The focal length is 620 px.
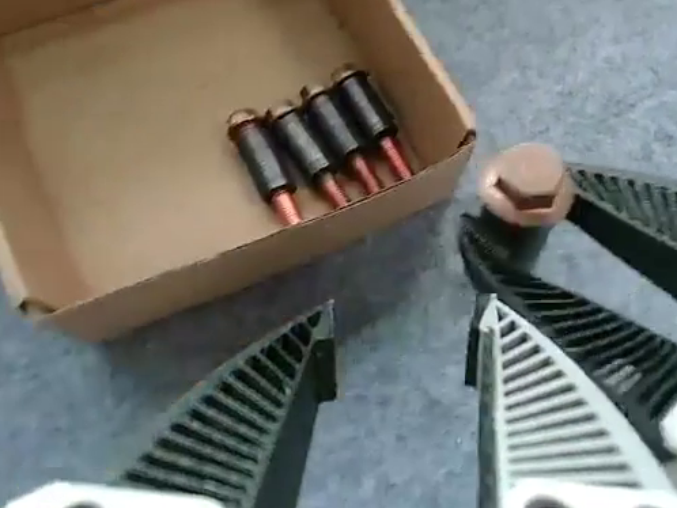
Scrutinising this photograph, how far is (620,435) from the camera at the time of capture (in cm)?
8.9

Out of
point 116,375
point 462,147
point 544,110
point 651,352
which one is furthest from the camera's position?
point 544,110

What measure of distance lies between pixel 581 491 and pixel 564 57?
29.5 cm

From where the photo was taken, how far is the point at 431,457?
0.26m

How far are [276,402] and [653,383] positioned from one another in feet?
0.27

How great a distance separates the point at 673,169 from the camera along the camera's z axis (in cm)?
30.7

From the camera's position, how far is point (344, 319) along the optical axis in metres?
0.27

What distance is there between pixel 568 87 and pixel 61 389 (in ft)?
0.92

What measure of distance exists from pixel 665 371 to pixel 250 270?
0.537 ft

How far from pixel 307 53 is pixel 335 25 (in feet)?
0.07

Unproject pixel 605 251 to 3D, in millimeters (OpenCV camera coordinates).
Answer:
(127, -1, 292)

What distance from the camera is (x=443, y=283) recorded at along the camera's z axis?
0.923 feet

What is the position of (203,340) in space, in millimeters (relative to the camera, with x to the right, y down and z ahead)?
(-58, 37, 269)

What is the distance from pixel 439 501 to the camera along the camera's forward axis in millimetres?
255

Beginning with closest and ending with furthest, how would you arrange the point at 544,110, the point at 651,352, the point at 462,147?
the point at 651,352 < the point at 462,147 < the point at 544,110

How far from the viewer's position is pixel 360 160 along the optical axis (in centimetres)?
28.3

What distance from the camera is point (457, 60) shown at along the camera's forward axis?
31.8 cm

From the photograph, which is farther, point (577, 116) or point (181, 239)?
point (577, 116)

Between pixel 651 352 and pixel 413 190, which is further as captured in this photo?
pixel 413 190

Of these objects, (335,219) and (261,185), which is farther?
(261,185)

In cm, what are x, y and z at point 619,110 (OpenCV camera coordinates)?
(14.6, -7.5, 31.5)

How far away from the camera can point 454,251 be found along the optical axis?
28.6 cm

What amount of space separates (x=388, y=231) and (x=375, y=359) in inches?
2.33
